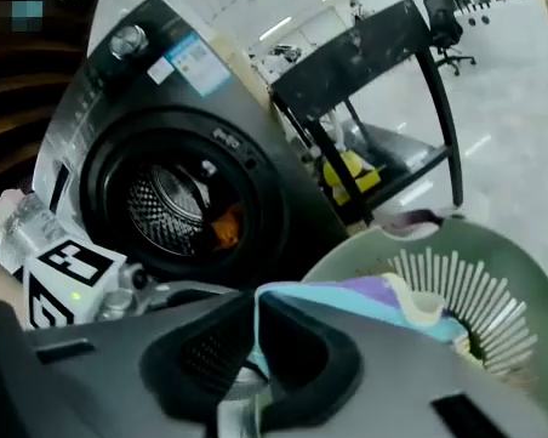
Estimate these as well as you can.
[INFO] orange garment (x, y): (226, 228)
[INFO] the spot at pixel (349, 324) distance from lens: 0.068 m.
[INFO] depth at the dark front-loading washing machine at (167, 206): 0.761 m.
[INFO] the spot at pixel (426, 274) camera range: 0.261 m.
